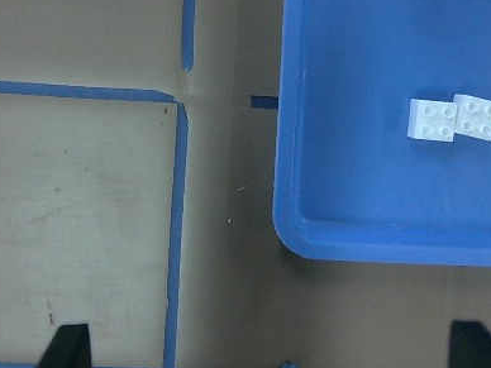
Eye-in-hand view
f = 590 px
What left-right shift would put the TCP in line with the block at pixel 433,119? Use centimetres. Reply in plain English.
The side offset from the fingertips to the block at pixel 433,119 works out to 15.3 cm right.
Distance of the block at pixel 433,119 from the lens? Use centimetres. Reply in plain English.
The estimated depth of the block at pixel 433,119 from the camera is 47.8 cm.
Looking through the wrist camera, do I go up or down to face the block at pixel 433,119 head-on? Reply in plain English.
In image space, the end effector points at the block at pixel 433,119 after moving up.
